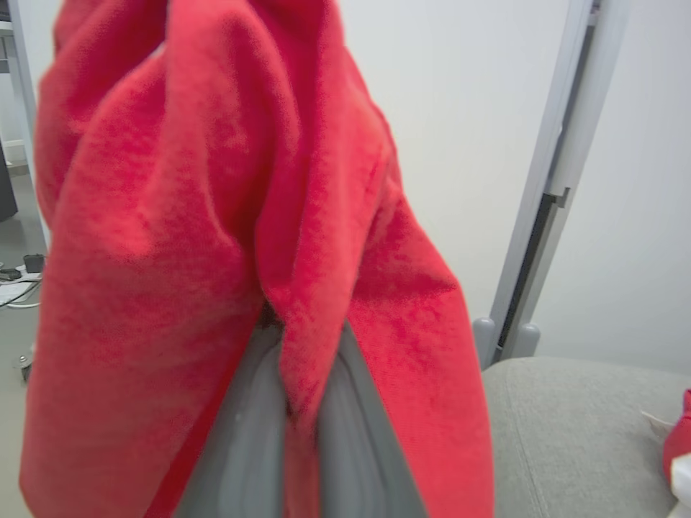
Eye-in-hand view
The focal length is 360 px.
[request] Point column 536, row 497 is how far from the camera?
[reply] 0.284 m, roughly.
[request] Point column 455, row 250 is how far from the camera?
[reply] 0.660 m, roughly.
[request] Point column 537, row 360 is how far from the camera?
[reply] 0.449 m, roughly.
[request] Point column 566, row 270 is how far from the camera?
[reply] 0.650 m, roughly.
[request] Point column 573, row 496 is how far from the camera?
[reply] 0.274 m, roughly.
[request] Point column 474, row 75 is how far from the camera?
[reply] 0.547 m, roughly.
